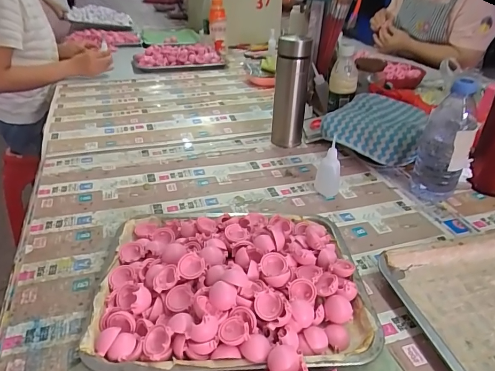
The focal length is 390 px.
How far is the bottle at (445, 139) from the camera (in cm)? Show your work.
Opposite edges: (466, 77), (430, 200)
Actual size ≈ 20.4 cm
Size in pixels = sqrt((466 - 430)^2 + (200 - 77)^2) = 128 px
Depth = focal length * actual size / size in pixels = 390 * 20.4 / 128 = 62.2 cm
